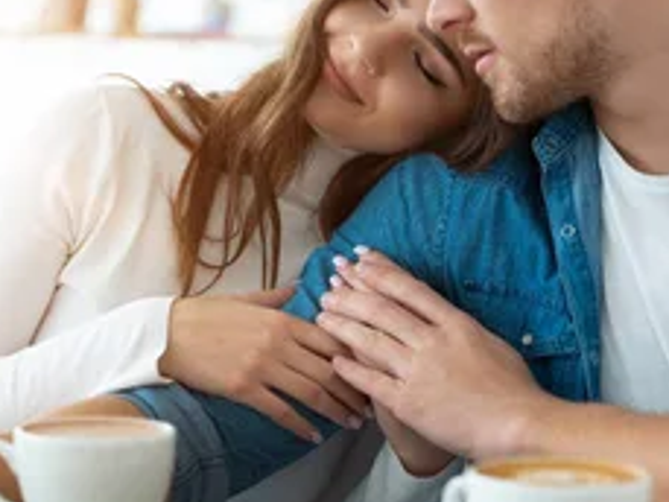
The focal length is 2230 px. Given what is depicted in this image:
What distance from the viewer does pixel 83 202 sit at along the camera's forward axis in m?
2.12

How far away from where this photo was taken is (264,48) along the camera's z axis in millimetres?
7860

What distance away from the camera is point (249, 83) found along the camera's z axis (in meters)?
2.15

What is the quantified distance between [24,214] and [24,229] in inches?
0.6

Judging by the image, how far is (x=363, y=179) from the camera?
6.94 feet

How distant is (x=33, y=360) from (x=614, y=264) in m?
0.51

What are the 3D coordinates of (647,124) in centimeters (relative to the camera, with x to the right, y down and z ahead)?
(26, -11, 188)

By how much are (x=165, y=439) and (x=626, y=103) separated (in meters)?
0.71

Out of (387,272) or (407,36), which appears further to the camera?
(407,36)

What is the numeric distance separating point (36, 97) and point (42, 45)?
293mm

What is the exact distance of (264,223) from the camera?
2106mm

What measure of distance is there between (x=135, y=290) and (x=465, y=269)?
0.38 metres

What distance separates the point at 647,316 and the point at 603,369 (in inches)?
2.2

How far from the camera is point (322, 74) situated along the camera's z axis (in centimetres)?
209

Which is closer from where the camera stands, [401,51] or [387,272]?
[387,272]

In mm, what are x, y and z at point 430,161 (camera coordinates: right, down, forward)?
(83, -77, 1934)

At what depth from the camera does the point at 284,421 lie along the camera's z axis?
5.70 feet

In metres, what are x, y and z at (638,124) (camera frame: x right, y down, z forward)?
(0.25, -0.11, 1.88)

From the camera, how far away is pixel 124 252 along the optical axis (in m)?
2.11

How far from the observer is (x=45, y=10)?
26.8 ft

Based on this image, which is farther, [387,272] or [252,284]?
[252,284]
